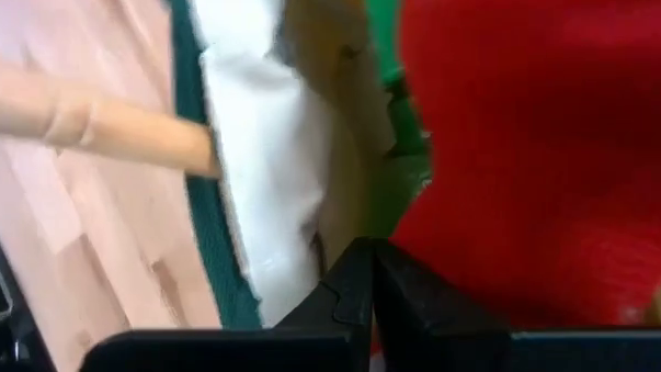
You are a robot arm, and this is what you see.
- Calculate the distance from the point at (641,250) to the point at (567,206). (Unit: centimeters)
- 1.8 cm.
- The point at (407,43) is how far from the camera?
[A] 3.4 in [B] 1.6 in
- [A]
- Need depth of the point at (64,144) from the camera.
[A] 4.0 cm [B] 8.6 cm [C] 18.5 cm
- [B]
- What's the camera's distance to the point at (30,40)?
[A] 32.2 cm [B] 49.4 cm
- [A]
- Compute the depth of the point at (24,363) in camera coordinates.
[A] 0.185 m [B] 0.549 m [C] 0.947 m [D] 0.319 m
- [D]
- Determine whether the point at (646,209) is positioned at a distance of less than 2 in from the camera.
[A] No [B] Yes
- [A]
